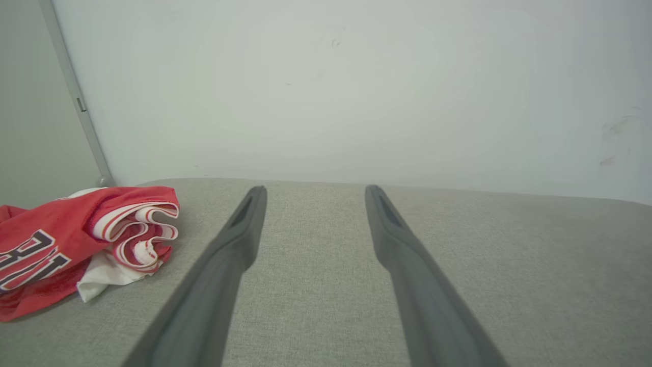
range the garment at x=61, y=239 to the thin grey vertical strip at x=76, y=96 = 0.61 m.
farther from viewpoint the thin grey vertical strip at x=76, y=96 vs the garment at x=61, y=239 = The thin grey vertical strip.
closer to viewer the point at x=187, y=29 vs the point at x=385, y=324 = The point at x=385, y=324.
straight-line distance the point at x=385, y=324 to the point at x=167, y=156 = 0.72 m.
